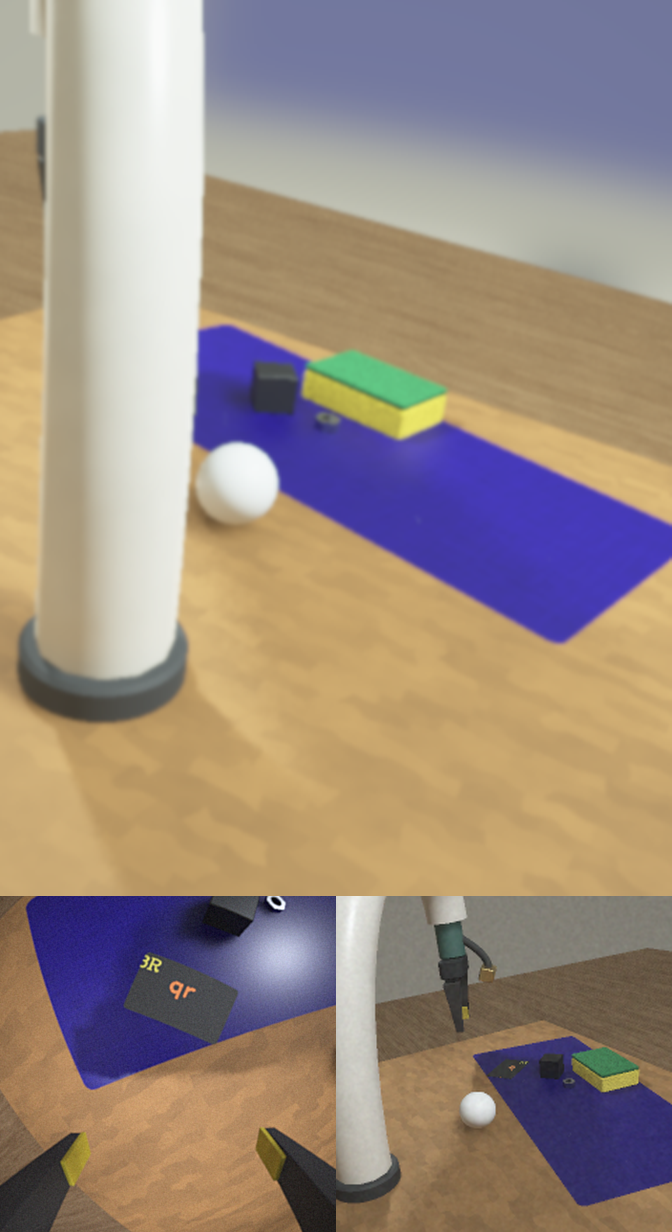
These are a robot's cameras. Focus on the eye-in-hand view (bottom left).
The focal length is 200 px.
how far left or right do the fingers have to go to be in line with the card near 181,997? Right by 0.8cm
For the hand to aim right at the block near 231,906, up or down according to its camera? Up
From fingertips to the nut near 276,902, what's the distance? 24.2cm
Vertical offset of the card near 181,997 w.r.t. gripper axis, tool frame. Up by 7.6cm
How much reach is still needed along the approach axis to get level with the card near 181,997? 9.4cm
